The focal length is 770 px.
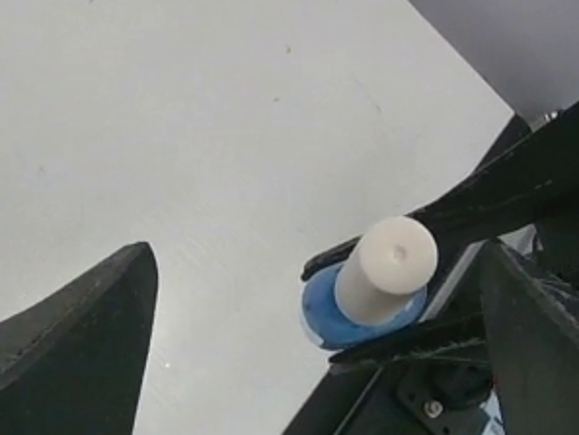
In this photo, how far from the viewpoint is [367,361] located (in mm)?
213

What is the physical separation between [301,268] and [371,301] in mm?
435

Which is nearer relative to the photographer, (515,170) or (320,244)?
(515,170)

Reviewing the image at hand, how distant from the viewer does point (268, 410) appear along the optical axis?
57.1 cm

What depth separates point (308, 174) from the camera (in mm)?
659

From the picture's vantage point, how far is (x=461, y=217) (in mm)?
203

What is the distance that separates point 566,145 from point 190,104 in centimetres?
47.4

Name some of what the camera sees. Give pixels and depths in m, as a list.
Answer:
- cap (390, 268): 0.182 m

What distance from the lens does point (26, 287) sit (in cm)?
52.8

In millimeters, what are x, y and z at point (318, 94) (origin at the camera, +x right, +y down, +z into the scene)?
(27, -112, 695)

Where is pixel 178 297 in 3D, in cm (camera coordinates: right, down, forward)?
(-8.1, 5.8, 57.1)

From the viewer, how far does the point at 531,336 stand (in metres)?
0.11

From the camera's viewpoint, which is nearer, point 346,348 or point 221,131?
point 346,348

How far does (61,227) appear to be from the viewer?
1.810 feet

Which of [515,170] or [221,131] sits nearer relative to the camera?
[515,170]

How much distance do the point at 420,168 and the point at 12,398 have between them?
25.68 inches

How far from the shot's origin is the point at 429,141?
2.403ft

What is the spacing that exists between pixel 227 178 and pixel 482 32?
36.2 cm
